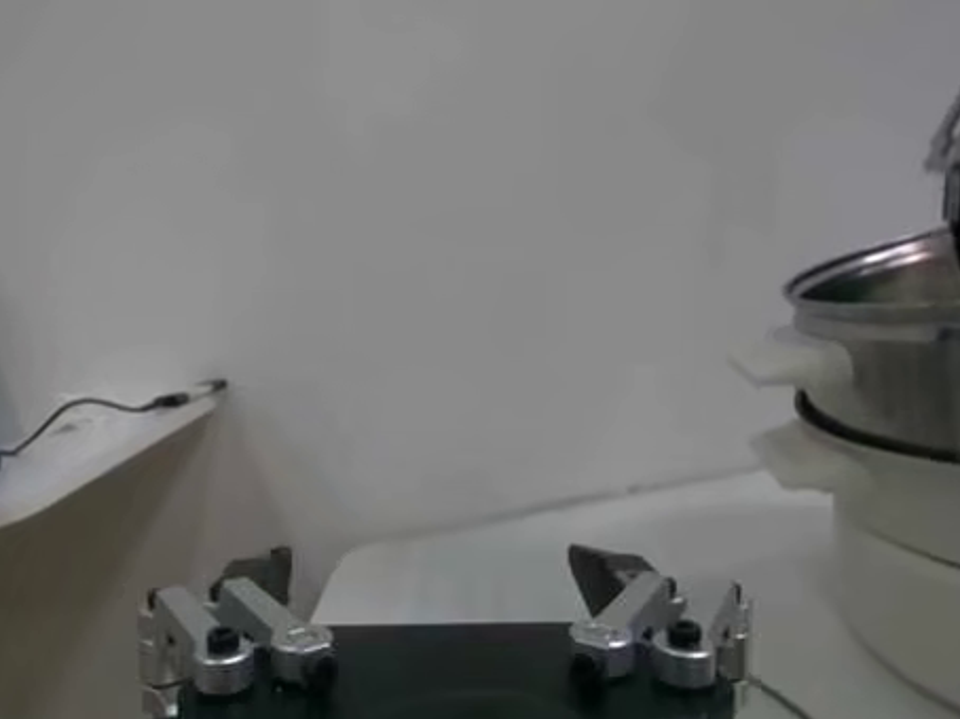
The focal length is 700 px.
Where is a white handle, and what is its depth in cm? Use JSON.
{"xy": [800, 360], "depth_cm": 36.1}
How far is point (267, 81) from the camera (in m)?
0.69
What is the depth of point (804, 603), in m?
0.47
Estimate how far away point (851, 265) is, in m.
0.47
